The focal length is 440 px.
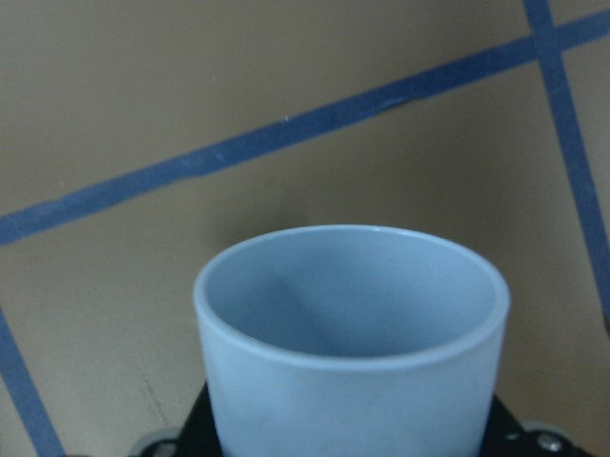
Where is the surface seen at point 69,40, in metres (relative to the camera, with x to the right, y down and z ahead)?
(-0.087, -0.069, 0.162)

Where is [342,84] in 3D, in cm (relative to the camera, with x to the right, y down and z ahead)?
(1.4, -5.6, 17.2)

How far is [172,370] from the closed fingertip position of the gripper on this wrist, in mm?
68

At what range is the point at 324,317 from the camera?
0.157 m

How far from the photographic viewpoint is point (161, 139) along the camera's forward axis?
0.168 meters

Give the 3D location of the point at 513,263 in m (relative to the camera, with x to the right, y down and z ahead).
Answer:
(0.086, 0.015, 0.186)

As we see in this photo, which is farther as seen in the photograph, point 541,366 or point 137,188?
point 541,366

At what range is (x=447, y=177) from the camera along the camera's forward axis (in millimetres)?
179

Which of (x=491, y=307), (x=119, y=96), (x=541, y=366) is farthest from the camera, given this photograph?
(x=541, y=366)

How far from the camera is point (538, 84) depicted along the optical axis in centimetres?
17.9

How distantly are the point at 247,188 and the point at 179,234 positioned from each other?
3.2 centimetres

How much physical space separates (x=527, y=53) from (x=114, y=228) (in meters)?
0.177

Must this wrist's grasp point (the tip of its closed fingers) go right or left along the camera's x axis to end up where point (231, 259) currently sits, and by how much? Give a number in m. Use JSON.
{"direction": "left", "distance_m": 0.037}

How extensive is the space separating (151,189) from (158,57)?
4.9cm

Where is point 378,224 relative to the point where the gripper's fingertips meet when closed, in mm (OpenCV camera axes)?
(17, -59, 19)

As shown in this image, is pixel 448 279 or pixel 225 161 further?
pixel 225 161

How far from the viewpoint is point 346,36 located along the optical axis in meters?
0.171

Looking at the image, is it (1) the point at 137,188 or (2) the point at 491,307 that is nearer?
(2) the point at 491,307

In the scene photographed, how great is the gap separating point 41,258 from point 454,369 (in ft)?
0.496

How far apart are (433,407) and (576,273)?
125 mm

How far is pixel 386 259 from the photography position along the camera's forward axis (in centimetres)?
15.3

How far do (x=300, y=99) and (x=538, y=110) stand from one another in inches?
3.82

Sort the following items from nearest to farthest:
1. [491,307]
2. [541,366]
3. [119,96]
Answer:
[491,307], [119,96], [541,366]

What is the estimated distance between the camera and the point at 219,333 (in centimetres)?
10.9

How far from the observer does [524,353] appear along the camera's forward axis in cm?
19.0

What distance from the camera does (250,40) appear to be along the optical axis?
0.168 m

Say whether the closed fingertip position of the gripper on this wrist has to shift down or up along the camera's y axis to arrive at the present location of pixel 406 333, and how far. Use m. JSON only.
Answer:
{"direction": "up", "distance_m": 0.022}
